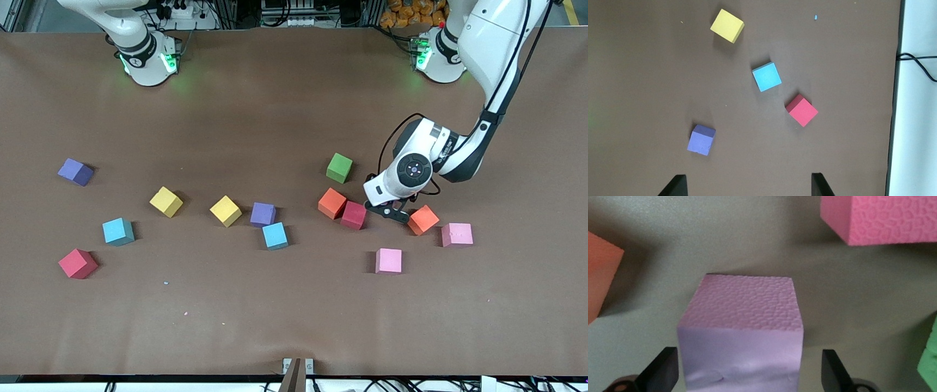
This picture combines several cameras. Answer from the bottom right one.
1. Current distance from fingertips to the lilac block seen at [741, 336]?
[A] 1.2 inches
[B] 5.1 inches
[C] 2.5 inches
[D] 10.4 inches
[C]
